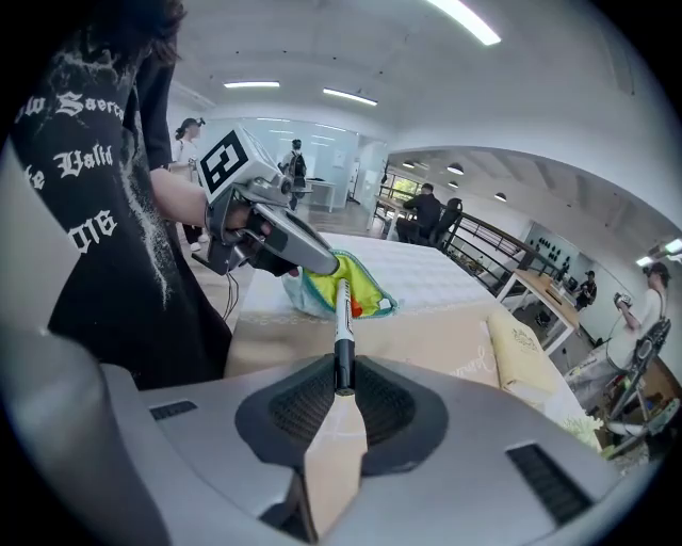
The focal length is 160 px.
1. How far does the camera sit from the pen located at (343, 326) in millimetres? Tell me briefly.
About 128 mm from the camera.
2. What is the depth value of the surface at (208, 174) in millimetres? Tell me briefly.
Looks like 118 mm.
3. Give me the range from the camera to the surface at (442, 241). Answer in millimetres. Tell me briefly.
2140 mm.
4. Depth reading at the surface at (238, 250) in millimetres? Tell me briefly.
I'd say 157 mm.
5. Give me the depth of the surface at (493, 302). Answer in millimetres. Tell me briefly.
It's 459 mm away.
